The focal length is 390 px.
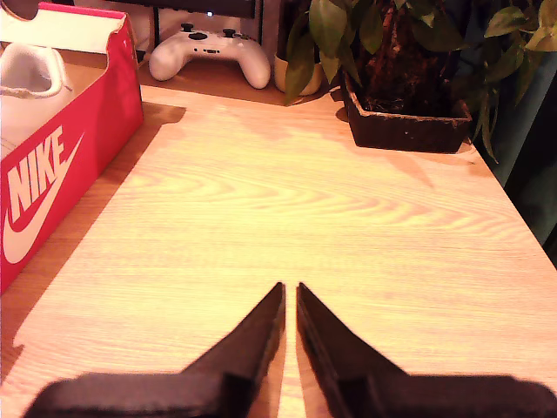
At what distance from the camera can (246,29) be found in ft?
1.82

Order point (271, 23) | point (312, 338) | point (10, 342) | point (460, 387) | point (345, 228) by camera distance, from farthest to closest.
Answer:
point (271, 23)
point (345, 228)
point (10, 342)
point (312, 338)
point (460, 387)

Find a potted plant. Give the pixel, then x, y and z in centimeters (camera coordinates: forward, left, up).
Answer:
[410,121], at (40.8, -13.0, 9.0)

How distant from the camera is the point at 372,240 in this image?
319mm

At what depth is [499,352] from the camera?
0.25 meters

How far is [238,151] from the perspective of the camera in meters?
0.41

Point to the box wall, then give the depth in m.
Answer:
(96, 109), 0.331 m

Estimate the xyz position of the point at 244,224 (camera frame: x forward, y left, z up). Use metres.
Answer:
(0.321, 0.032, -0.012)

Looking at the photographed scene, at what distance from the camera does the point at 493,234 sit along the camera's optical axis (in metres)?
0.34

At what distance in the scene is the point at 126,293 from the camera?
0.26m

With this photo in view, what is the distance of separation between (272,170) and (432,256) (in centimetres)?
16.6

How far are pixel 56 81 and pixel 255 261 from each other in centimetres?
21.7

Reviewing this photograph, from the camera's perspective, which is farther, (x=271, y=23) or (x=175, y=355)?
(x=271, y=23)

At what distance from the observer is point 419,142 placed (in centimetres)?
42.7

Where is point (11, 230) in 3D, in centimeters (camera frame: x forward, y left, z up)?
(25.0, 17.1, -1.3)

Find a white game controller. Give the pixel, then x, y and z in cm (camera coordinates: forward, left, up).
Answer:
(209,48), at (52.5, 9.8, 21.3)

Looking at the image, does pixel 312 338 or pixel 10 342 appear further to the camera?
pixel 10 342

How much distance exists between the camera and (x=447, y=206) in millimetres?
363

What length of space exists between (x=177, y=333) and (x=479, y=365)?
18.4 centimetres

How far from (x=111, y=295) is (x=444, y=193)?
0.981ft
